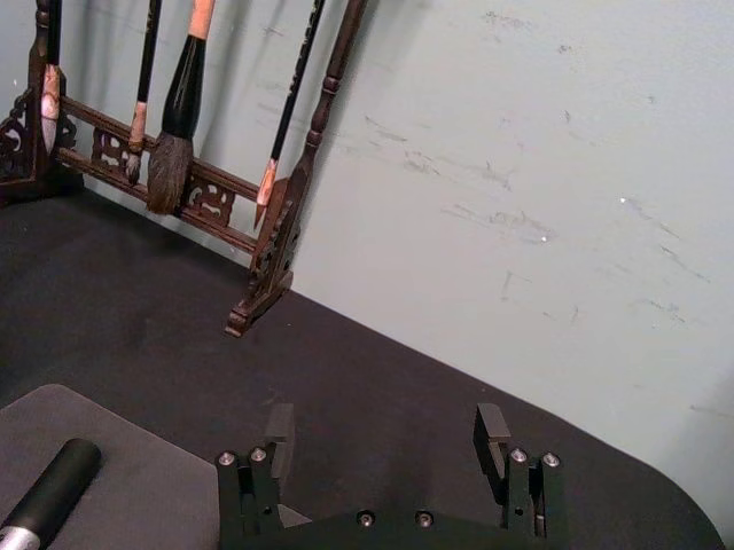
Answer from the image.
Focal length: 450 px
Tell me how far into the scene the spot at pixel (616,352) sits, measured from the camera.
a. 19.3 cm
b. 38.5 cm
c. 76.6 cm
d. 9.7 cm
b
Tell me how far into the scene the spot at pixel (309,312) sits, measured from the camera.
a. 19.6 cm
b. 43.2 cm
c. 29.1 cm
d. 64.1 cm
b
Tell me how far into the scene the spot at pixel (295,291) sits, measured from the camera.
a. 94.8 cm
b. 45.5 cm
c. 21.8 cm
b
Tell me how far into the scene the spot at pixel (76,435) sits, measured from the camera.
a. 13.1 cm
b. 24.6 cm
b
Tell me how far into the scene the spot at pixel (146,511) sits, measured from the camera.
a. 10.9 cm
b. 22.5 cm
b
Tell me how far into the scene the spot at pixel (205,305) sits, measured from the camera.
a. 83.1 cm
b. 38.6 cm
b
